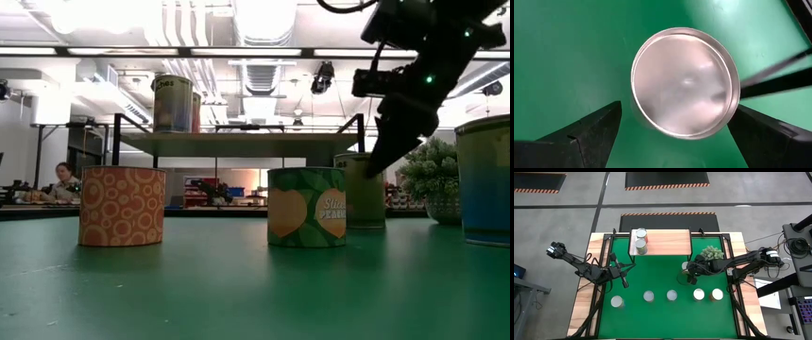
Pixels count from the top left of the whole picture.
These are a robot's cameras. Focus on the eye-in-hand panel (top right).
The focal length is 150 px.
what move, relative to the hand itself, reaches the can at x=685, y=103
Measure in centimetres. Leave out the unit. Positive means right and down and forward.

0.3, -1.4, -1.6

